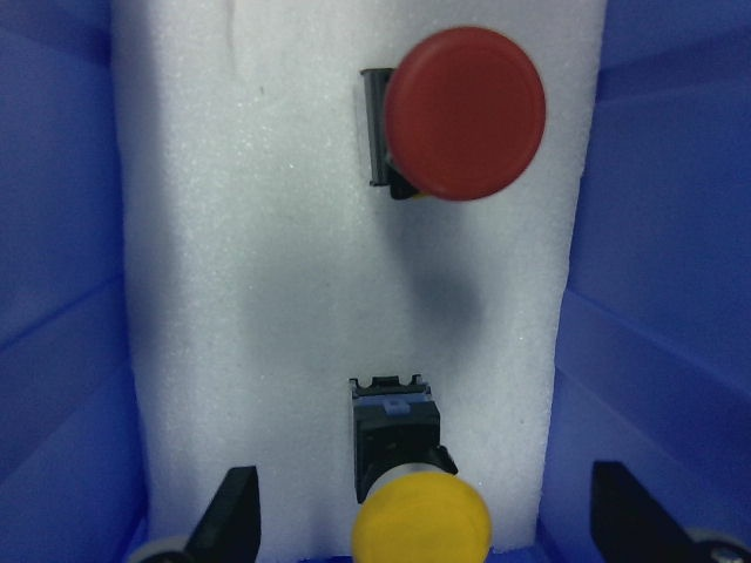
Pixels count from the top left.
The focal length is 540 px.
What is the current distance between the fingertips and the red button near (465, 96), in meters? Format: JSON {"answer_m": 0.107}
